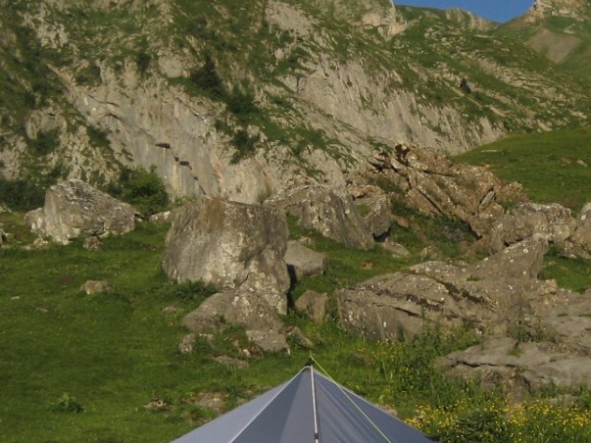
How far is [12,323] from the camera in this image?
2773cm

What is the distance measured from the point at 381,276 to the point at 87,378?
32.1 ft

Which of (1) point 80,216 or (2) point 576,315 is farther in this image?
(1) point 80,216

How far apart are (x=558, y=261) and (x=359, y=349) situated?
10.2 metres

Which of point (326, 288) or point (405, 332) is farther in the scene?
point (326, 288)

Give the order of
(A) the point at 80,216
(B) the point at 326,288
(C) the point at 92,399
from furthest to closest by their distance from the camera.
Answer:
1. (A) the point at 80,216
2. (B) the point at 326,288
3. (C) the point at 92,399

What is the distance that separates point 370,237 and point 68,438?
18.8 metres

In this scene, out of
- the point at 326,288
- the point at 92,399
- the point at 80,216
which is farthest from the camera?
the point at 80,216

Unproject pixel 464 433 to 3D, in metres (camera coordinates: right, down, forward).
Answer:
(3.27, 4.13, 16.74)

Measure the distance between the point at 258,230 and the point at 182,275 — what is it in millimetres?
2907

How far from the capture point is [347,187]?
135ft

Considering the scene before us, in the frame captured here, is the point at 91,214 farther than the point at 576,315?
Yes

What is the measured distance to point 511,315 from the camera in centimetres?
2442

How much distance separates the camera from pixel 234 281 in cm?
2899

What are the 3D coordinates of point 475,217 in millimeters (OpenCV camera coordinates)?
(8289, -183, 39670)

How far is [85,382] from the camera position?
24013 mm

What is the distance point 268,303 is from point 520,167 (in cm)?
3980

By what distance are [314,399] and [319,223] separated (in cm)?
2269

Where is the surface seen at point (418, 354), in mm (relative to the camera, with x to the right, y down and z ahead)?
(3298, 3576, 23365)

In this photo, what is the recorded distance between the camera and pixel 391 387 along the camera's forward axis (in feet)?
71.5

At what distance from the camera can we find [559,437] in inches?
637

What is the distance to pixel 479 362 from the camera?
69.2 feet

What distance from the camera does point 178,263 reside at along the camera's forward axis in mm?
30964
